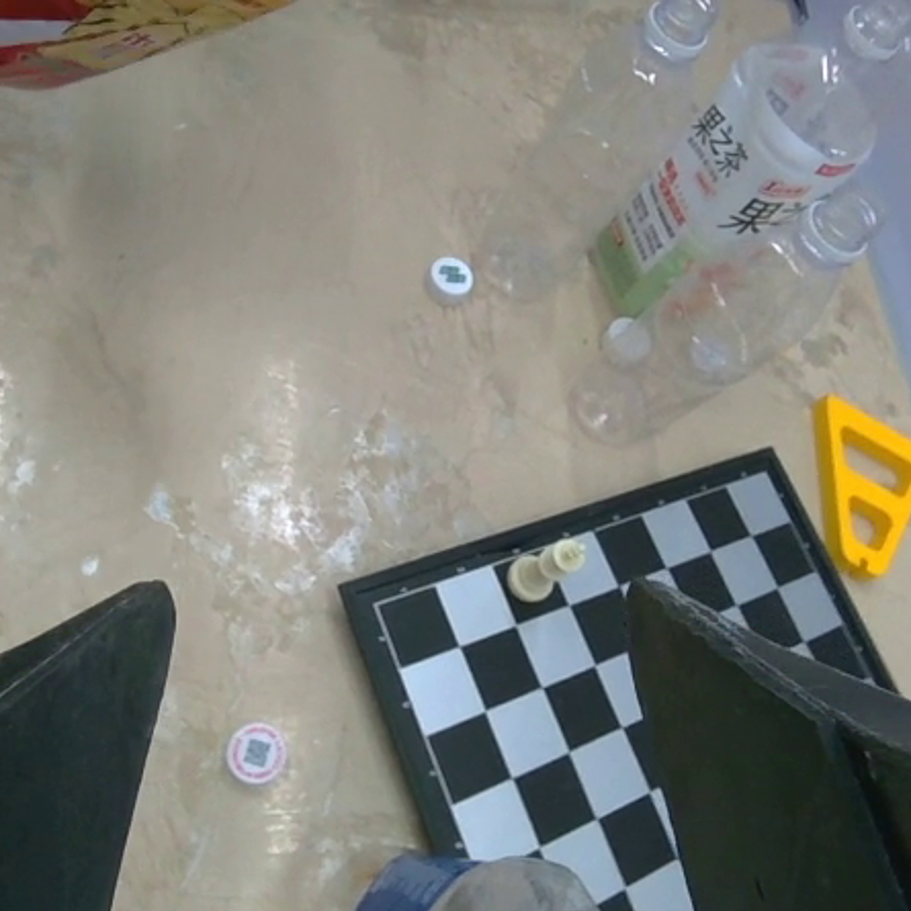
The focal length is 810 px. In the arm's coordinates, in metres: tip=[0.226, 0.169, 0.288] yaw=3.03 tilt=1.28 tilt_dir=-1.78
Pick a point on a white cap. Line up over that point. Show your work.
White cap: at (254, 752)
Going straight down, the gripper lands at: (237, 742)
Offset right in the image: about 0.009 m
Offset up in the image: about -0.004 m
Image right, in the arm's axes = (cos(yaw), sin(yaw)) = (cos(3.03), sin(3.03)) = (-0.994, 0.111)
Image up, in the arm's axes = (-sin(yaw), cos(yaw)) = (-0.111, -0.994)
Move = offset right * image right + offset up * image up = 0.009 * (-0.994, 0.111) + (-0.004) * (-0.111, -0.994) = (-0.009, 0.005) m
Target = tip + move = (0.226, 0.169) + (-0.009, 0.005) = (0.217, 0.174) m
Distance to move = sqrt((-0.009)^2 + 0.005^2) = 0.010 m
Lined up already (within 0.02 m)? 0.010 < 0.02, so yes
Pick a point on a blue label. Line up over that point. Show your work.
Blue label: at (396, 905)
Going straight down, the gripper lands at: (237, 742)
Offset right in the image: about 0.050 m
Offset up in the image: about -0.065 m
Image right, in the arm's axes = (cos(yaw), sin(yaw)) = (cos(3.03), sin(3.03)) = (-0.994, 0.111)
Image up, in the arm's axes = (-sin(yaw), cos(yaw)) = (-0.111, -0.994)
Move = offset right * image right + offset up * image up = 0.050 * (-0.994, 0.111) + (-0.065) * (-0.111, -0.994) = (-0.042, 0.070) m
Target = tip + move = (0.226, 0.169) + (-0.042, 0.070) = (0.184, 0.239) m
Distance to move = sqrt((-0.042)^2 + 0.070^2) = 0.082 m
Lined up already (within 0.02 m)? 0.082 >= 0.02, so no
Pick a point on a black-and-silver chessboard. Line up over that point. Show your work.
Black-and-silver chessboard: at (508, 701)
Going straight down, the gripper lands at: (237, 742)
Offset right in the image: about 0.136 m
Offset up in the image: about 0.023 m
Image right, in the arm's axes = (cos(yaw), sin(yaw)) = (cos(3.03), sin(3.03)) = (-0.994, 0.111)
Image up, in the arm's axes = (-sin(yaw), cos(yaw)) = (-0.111, -0.994)
Move = offset right * image right + offset up * image up = 0.136 * (-0.994, 0.111) + 0.023 * (-0.111, -0.994) = (-0.138, -0.008) m
Target = tip + move = (0.226, 0.169) + (-0.138, -0.008) = (0.088, 0.161) m
Distance to move = sqrt((-0.138)^2 + (-0.008)^2) = 0.138 m
Lined up already (within 0.02 m)? 0.138 >= 0.02, so no
